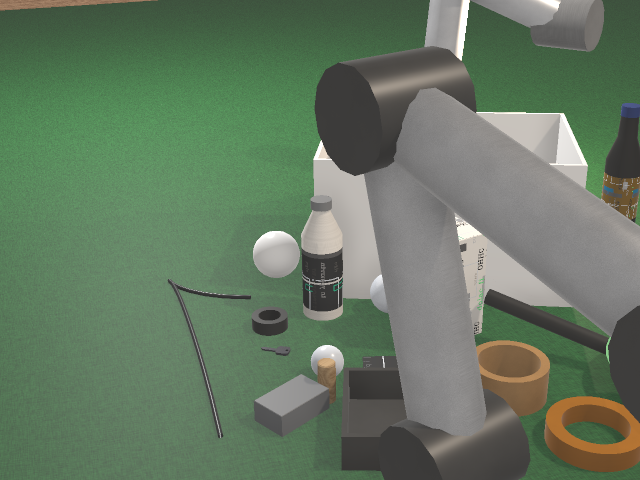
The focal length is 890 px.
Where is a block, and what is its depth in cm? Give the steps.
Position in the image: (291, 405)
Endpoints: (260, 423), (324, 386)
Span in the image = √((324 - 260)² + (423 - 386)²) = 74 px
True span ≈ 8.9 cm
Depth = focal length · true span / span in the image = 890 · 8.9 / 74 = 107.0 cm
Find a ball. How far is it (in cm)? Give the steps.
Position in the image: (276, 254)
Endpoints: (276, 231), (276, 277)
Span in the image = 277 - 231 = 46 px
True span ≈ 7.2 cm
Depth = focal length · true span / span in the image = 890 · 7.2 / 46 = 139.3 cm
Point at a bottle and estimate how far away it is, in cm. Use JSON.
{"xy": [624, 165], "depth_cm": 146.8}
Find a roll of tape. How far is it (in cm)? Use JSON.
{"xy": [589, 451], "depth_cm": 96.7}
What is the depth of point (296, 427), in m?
1.05
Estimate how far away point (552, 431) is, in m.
1.00
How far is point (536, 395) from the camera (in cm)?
106.5
